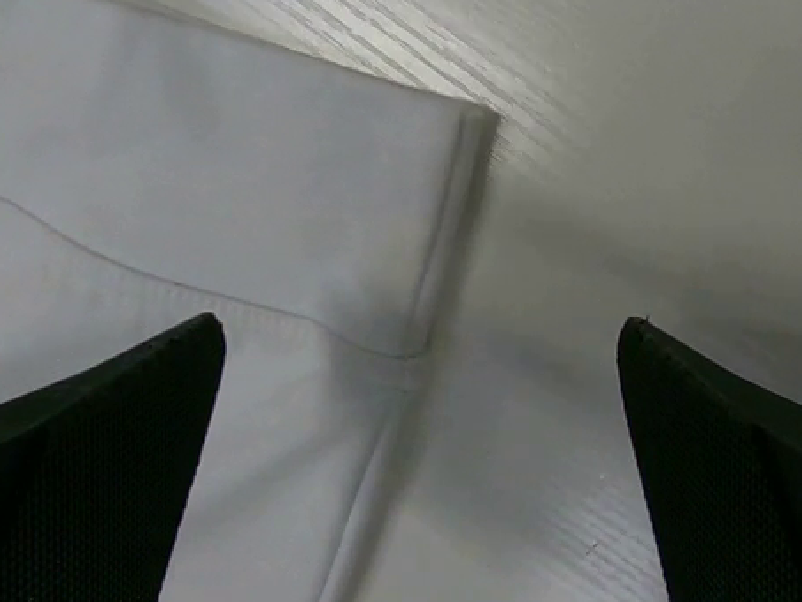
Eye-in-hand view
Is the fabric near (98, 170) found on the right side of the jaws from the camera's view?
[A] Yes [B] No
[B] No
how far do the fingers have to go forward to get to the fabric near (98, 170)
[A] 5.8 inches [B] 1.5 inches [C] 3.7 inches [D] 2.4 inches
[D] 2.4 inches
